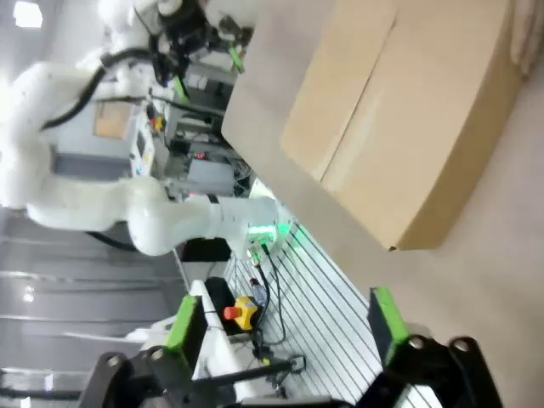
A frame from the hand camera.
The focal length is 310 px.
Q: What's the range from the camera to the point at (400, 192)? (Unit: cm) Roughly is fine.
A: Close to 28cm.
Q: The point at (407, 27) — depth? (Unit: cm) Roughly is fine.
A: Depth: 26cm.
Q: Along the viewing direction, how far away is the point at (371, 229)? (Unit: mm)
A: Roughly 310mm.
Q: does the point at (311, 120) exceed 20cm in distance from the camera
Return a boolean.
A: true
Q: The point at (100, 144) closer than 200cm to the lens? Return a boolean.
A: false
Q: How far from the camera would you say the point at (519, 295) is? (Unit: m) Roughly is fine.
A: That's 0.24m.
